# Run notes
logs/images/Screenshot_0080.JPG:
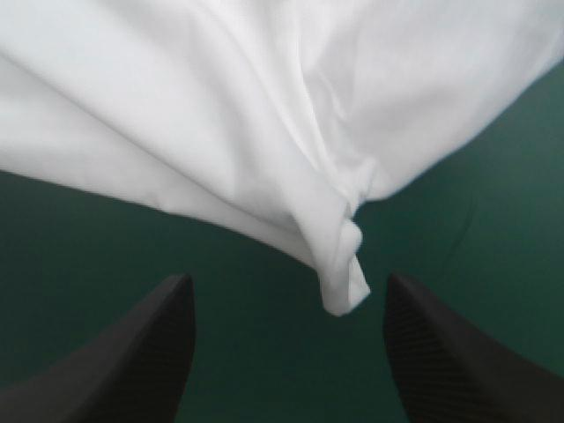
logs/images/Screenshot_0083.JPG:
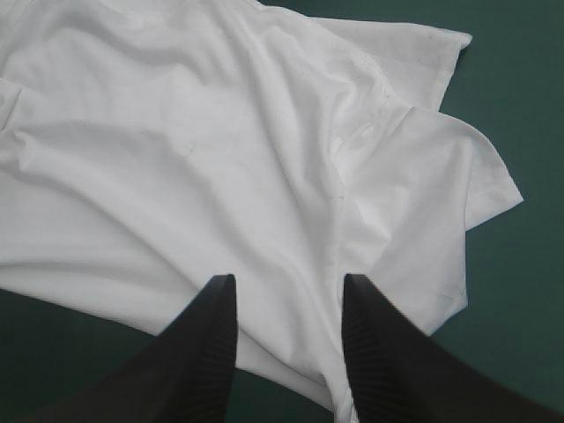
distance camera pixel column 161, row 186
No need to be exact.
Around 15 inches
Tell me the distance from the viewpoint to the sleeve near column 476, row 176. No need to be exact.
Around 13 inches
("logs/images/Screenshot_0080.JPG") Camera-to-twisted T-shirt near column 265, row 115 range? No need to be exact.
Around 7 inches
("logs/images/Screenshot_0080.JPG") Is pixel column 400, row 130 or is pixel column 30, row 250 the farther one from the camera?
Pixel column 30, row 250
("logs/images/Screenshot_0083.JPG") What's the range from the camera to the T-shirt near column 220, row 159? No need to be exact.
Around 14 inches
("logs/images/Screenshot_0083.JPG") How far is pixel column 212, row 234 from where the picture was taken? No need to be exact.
Around 14 inches
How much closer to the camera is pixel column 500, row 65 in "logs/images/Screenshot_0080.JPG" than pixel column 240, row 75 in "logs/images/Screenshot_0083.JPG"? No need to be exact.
9 inches
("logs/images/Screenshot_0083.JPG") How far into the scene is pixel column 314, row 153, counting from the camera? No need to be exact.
Around 14 inches
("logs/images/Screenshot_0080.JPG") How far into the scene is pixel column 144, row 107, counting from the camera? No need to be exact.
Around 7 inches
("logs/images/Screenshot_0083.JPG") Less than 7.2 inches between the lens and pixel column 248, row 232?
Nope
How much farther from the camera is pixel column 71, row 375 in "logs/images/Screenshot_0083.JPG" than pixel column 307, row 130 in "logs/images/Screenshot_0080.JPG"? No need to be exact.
7 inches
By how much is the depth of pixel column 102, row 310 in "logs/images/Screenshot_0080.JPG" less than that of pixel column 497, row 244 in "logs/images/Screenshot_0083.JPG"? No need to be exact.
3 inches
